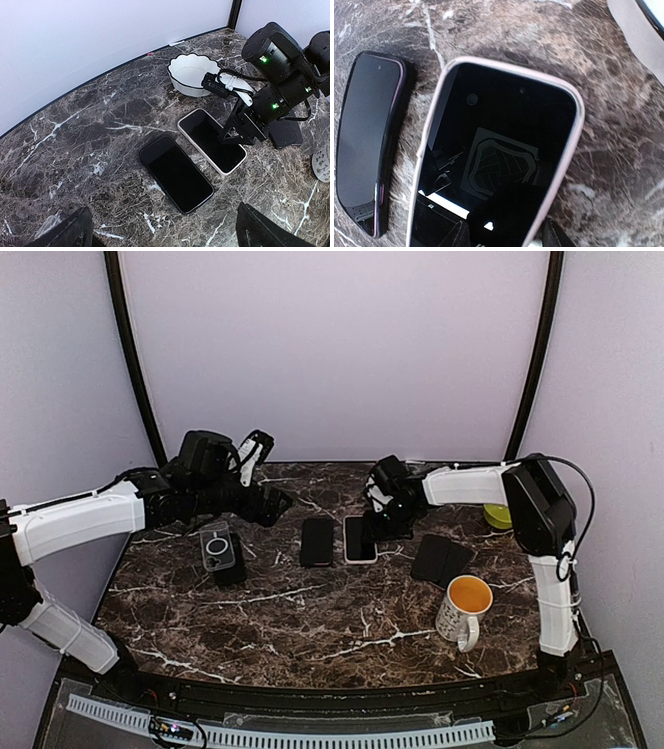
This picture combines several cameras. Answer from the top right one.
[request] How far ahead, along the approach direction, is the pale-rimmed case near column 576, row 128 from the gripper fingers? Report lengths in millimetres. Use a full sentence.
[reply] The approach-axis offset between the TCP and the pale-rimmed case near column 576, row 128 is 13 millimetres.
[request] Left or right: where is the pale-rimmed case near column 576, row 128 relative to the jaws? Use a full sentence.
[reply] In this image, the pale-rimmed case near column 576, row 128 sits on the gripper's right.
